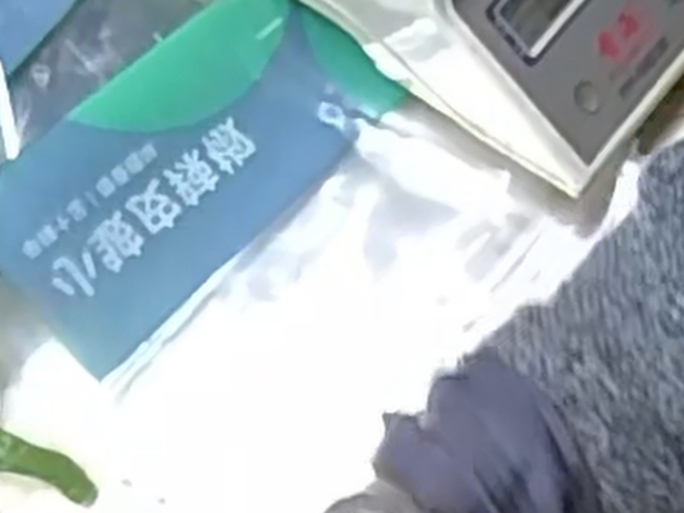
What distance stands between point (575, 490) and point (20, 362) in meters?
0.32

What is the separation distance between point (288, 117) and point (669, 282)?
12.39 inches

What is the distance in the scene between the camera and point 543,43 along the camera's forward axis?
21.73 inches

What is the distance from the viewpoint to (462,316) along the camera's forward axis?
0.57 meters

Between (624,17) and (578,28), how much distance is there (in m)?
0.03

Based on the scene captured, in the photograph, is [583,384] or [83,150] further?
[83,150]

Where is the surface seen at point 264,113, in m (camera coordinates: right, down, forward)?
(-0.039, -0.071, 0.599)

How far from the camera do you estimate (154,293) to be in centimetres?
55.5

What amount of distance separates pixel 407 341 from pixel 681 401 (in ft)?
0.88

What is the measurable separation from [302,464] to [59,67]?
221 millimetres

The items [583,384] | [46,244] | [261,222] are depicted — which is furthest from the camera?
[261,222]

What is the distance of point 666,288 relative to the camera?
322 mm

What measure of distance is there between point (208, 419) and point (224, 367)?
2.5cm

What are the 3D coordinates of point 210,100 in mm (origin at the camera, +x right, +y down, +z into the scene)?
(-63, -75, 583)

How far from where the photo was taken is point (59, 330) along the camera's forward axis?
53.6 cm

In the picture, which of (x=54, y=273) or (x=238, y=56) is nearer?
(x=54, y=273)

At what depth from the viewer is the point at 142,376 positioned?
54.9cm

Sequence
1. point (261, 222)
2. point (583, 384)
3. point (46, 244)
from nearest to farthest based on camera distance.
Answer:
point (583, 384) < point (46, 244) < point (261, 222)

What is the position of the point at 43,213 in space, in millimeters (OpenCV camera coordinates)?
(-132, -19, 533)

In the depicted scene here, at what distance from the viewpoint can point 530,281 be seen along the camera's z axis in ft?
1.86

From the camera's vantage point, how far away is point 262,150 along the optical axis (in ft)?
1.95

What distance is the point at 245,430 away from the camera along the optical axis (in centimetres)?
55.6
